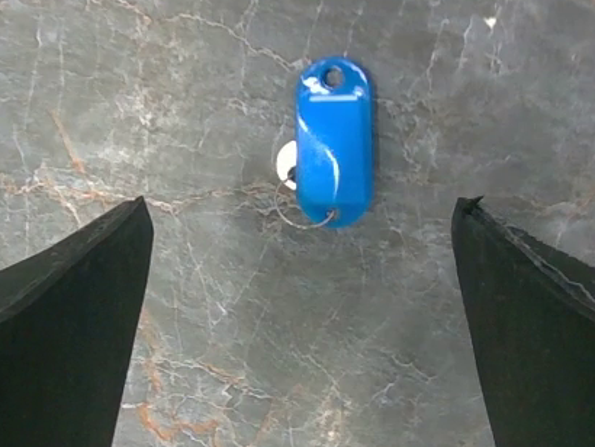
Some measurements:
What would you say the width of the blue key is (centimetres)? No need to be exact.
2
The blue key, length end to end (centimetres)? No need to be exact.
5
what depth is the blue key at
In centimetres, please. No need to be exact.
18
